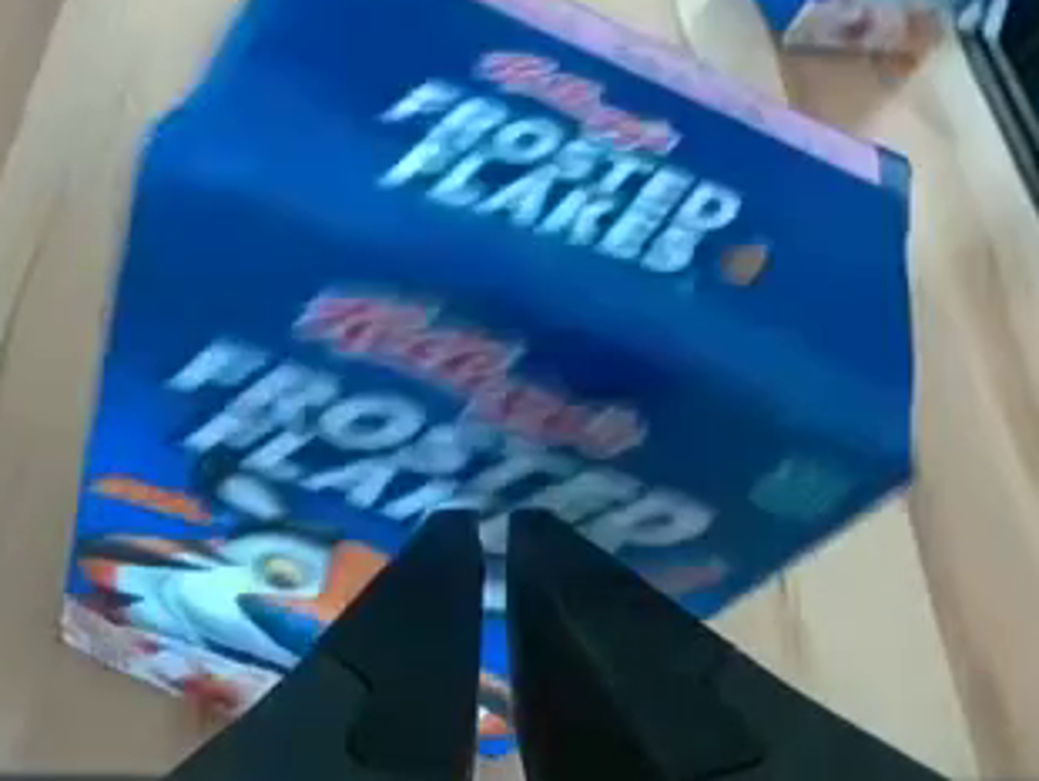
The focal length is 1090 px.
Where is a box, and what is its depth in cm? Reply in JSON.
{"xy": [514, 276], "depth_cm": 9.0}
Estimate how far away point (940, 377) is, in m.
0.298
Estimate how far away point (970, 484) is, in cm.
27.7
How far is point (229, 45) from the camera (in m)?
0.096
